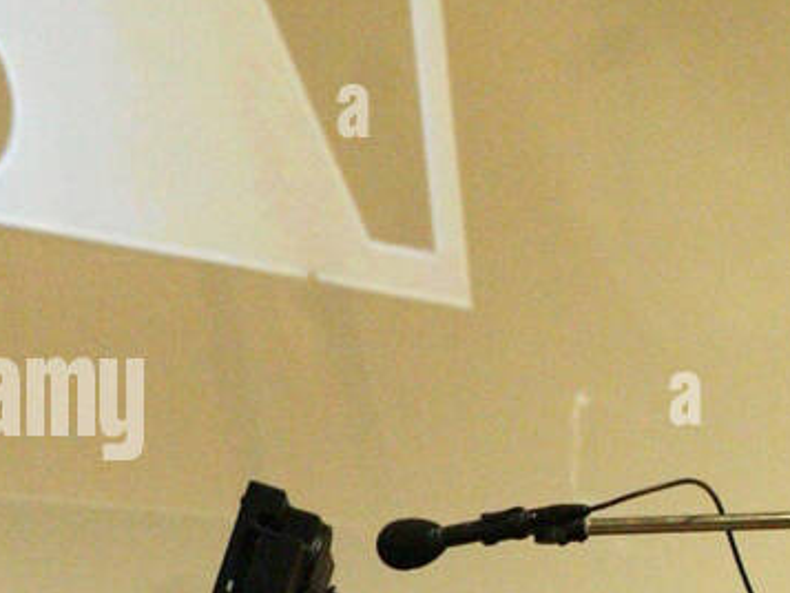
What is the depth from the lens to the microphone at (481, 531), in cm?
204.1
